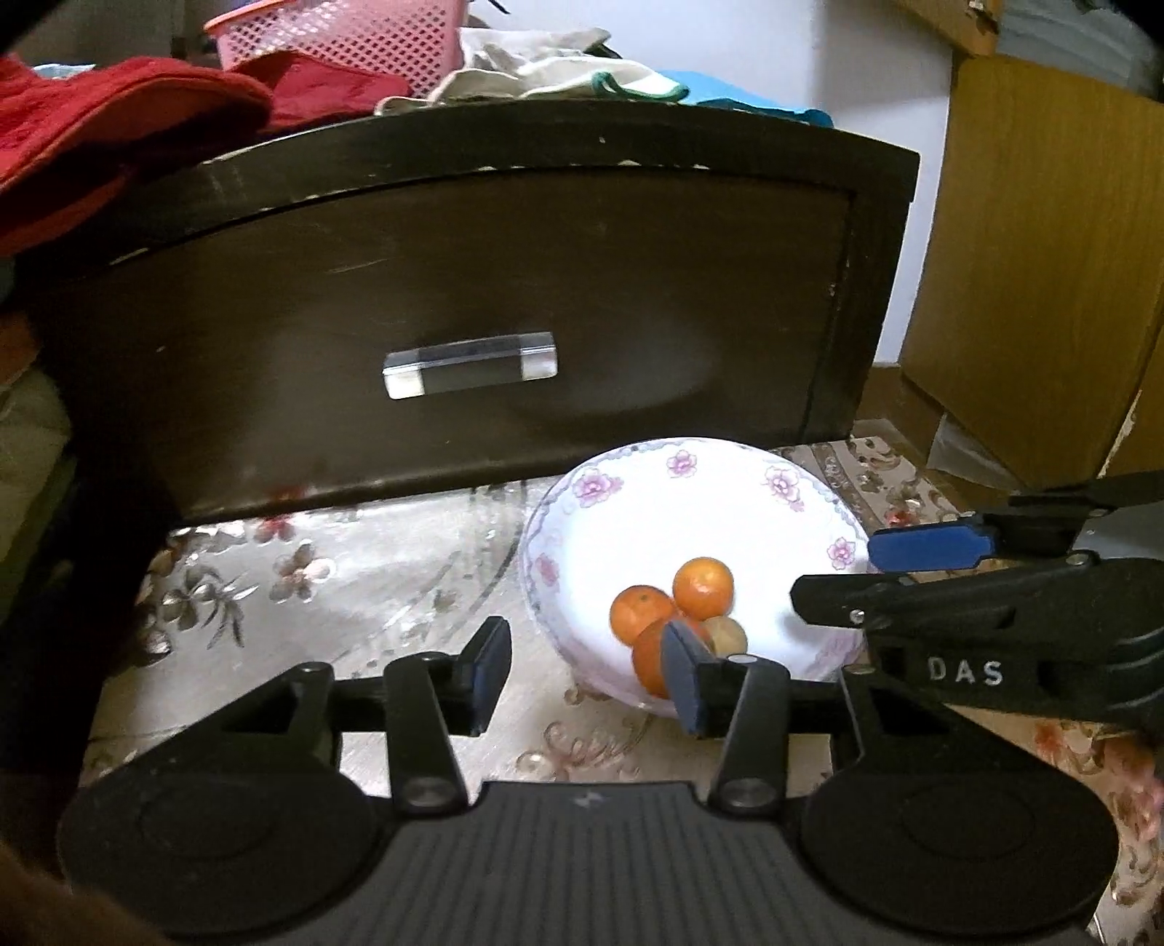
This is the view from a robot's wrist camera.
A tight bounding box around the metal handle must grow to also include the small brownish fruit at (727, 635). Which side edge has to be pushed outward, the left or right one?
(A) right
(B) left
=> A
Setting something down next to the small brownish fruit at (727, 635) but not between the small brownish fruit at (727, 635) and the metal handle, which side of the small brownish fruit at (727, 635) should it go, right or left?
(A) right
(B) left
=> A
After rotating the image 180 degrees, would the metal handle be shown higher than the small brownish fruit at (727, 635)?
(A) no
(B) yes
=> A
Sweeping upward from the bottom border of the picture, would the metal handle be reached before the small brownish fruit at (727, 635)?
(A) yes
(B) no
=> B
